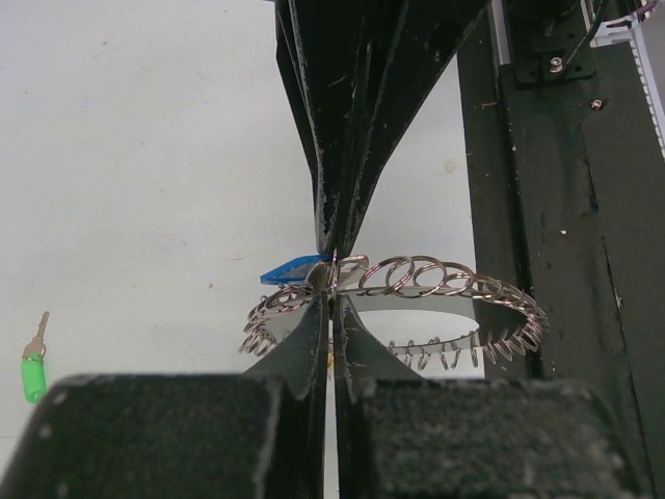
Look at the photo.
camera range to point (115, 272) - 42 centimetres
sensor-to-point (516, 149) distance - 38 centimetres
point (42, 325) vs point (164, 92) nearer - point (42, 325)
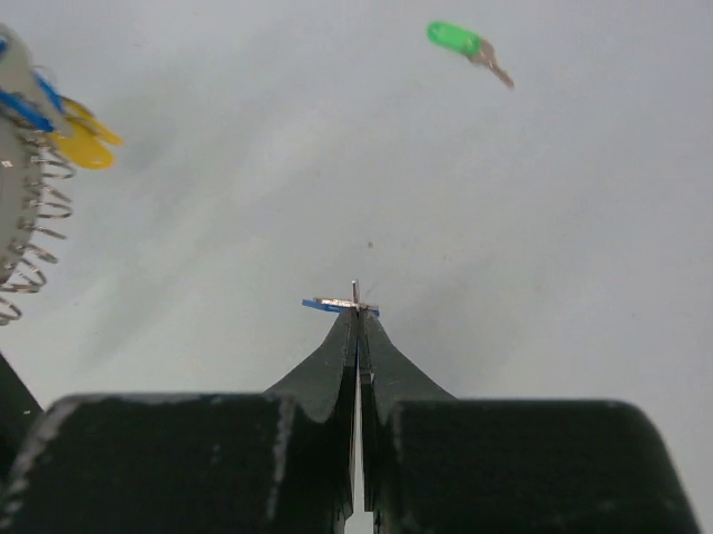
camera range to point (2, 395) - 30 centimetres
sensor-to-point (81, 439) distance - 3 centimetres
